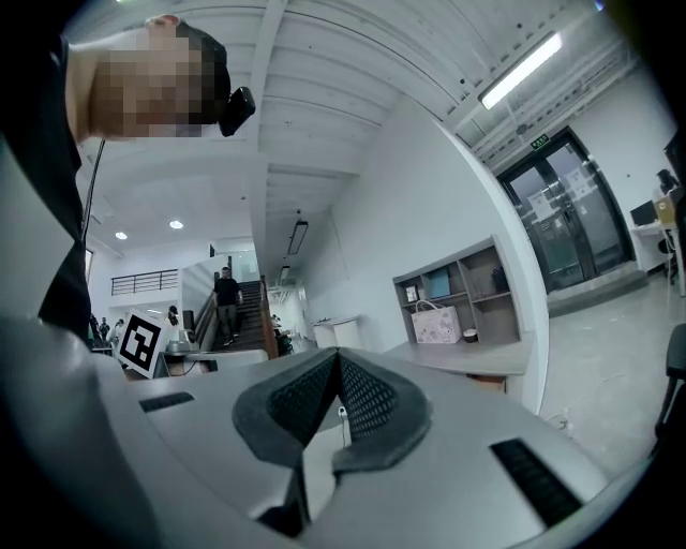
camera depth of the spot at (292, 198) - 7.4 feet
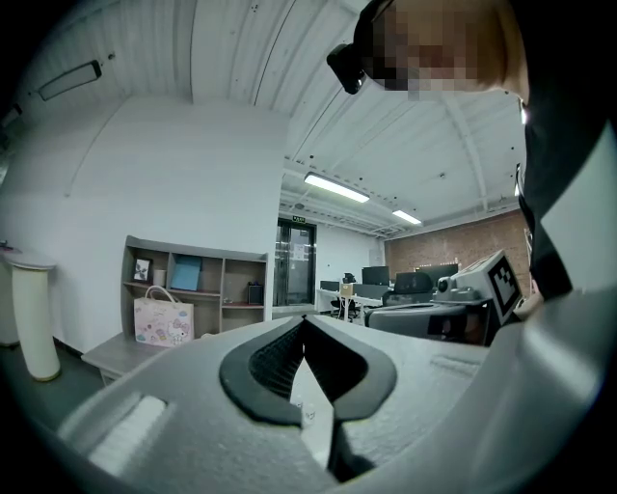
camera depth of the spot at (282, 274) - 12.0 feet
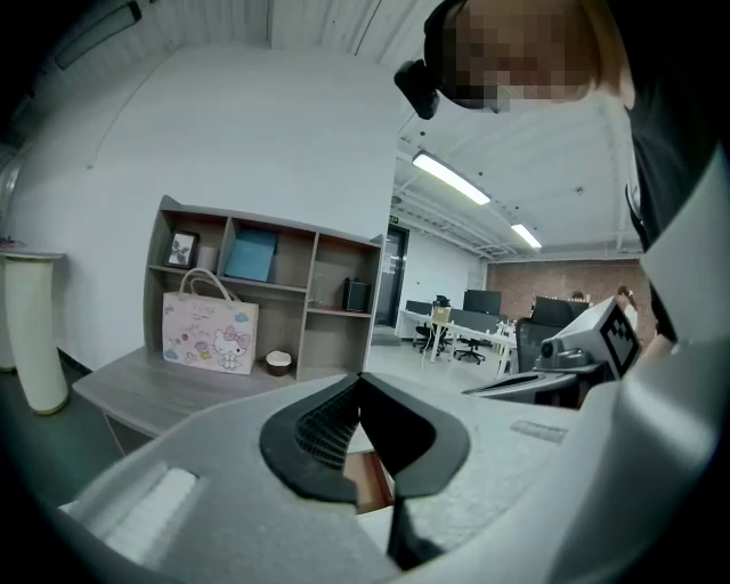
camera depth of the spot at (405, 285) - 12.5 feet
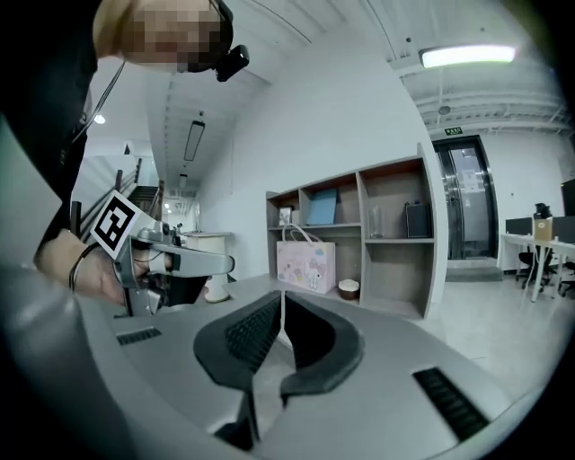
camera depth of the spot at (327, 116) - 2.3 feet
